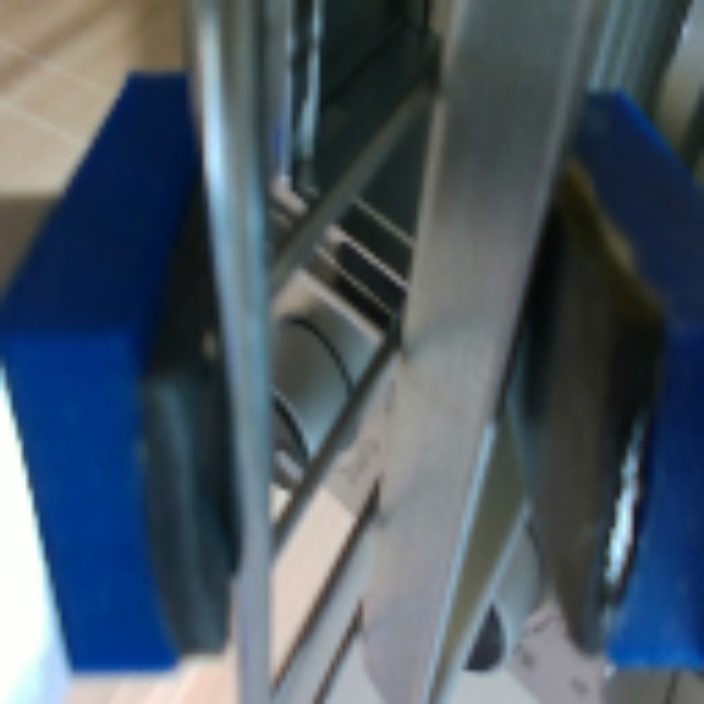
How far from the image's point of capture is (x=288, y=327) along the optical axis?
0.231m

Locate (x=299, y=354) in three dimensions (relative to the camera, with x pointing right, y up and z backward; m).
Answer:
(-0.018, -0.001, -0.227)

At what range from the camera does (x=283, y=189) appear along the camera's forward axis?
21.8 cm

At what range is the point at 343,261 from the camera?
0.211m

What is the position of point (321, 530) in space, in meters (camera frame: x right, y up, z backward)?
(-0.022, -0.095, -0.477)

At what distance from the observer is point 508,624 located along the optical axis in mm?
195

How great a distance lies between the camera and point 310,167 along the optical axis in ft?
0.705

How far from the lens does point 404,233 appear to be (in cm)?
19.7

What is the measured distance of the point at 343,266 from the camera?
0.694 feet

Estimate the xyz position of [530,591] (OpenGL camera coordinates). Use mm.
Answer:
(52, -53, -200)

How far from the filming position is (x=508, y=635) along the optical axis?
195mm

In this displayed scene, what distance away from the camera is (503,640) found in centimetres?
19.6
